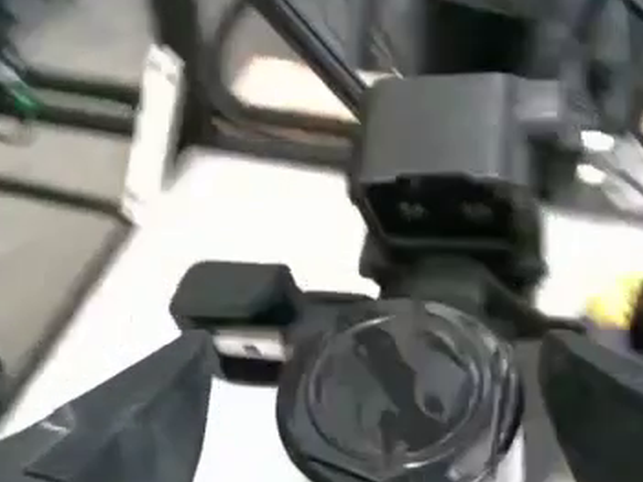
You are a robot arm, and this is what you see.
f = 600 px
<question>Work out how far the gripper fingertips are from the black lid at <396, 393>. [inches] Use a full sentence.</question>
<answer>The separation between the fingertips and the black lid at <396, 393> measures 0.4 inches.</answer>
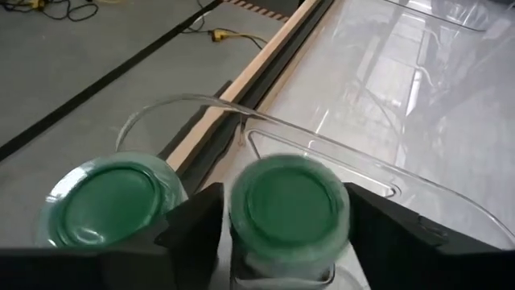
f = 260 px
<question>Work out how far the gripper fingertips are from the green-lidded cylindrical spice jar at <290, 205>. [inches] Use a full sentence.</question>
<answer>The separation between the fingertips and the green-lidded cylindrical spice jar at <290, 205> measures 0.9 inches.</answer>
